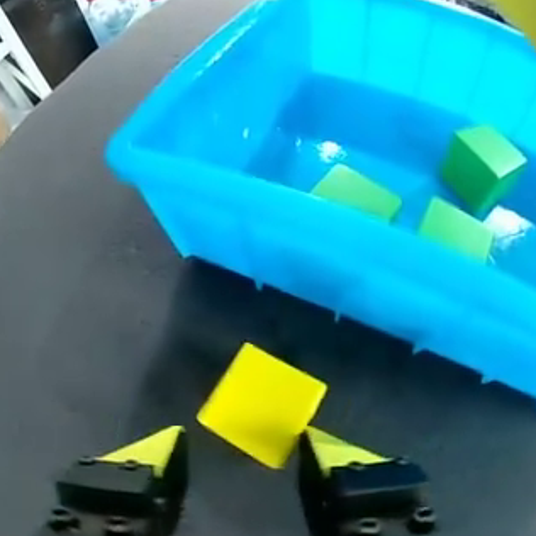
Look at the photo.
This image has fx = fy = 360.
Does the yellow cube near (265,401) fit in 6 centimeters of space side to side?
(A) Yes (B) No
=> A
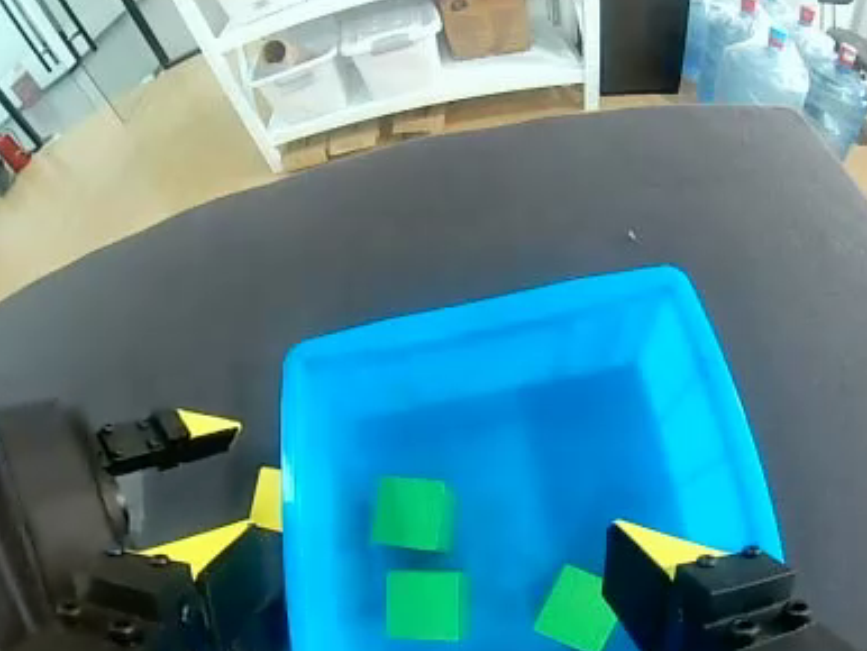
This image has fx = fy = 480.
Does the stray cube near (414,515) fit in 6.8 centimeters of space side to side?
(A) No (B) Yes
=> B
